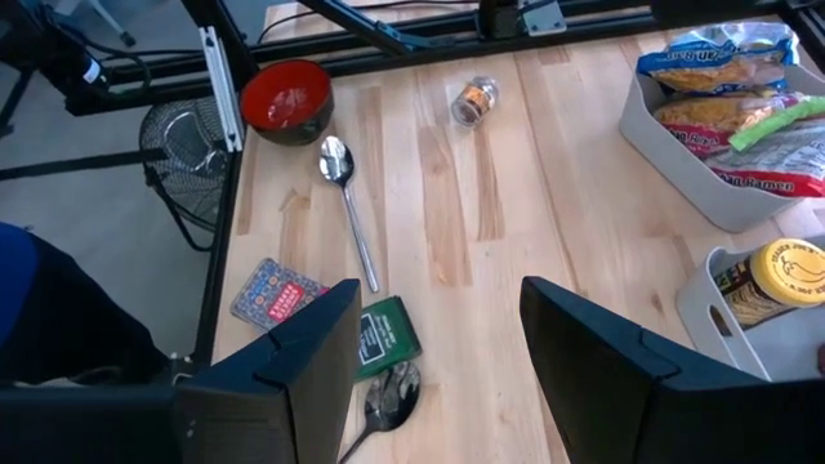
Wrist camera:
Query: A curtain is lowered over the photo from its top edge. Which of the ramen packet at pixel 726,58 or the yellow printed lid gets covered first?
Result: the ramen packet
Query: Where would you grab the jar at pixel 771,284, its left or right side, to pull it in toward the middle of the image?
Result: left
